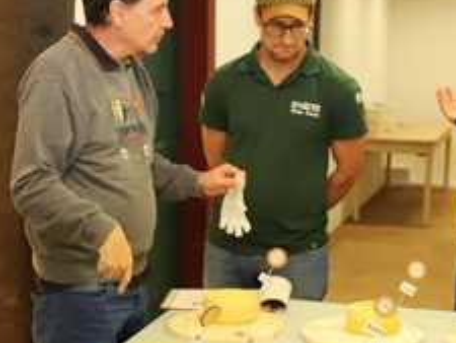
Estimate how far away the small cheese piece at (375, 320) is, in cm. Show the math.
Opposite edges: (344, 318), (400, 321)
Real size ≈ 12.8 cm
Size in pixels = sqrt((400 - 344)^2 + (321 - 318)^2) = 56 px
Focal length ≈ 950 px
Depth = focal length * real size / size in pixels = 950 * 12.8 / 56 = 217.1 cm
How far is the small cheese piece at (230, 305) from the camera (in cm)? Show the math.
Opposite edges: (201, 307), (261, 307)
Real size ≈ 14.0 cm
Size in pixels = 261 - 201 = 60 px
Depth = focal length * real size / size in pixels = 950 * 14.0 / 60 = 221.7 cm
